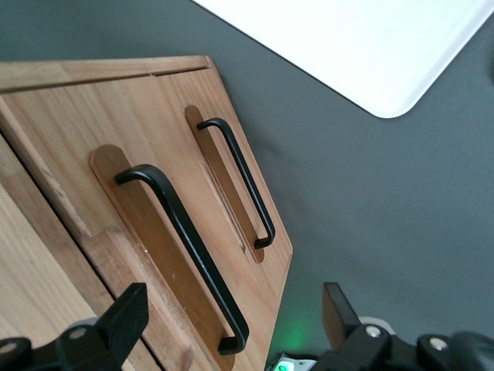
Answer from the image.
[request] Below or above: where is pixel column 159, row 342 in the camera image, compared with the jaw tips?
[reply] below
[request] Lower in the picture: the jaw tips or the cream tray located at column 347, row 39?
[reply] the jaw tips
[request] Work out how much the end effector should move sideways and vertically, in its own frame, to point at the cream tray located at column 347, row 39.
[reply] right by 5.1 in, up by 8.1 in
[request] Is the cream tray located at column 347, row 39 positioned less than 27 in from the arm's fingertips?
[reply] yes
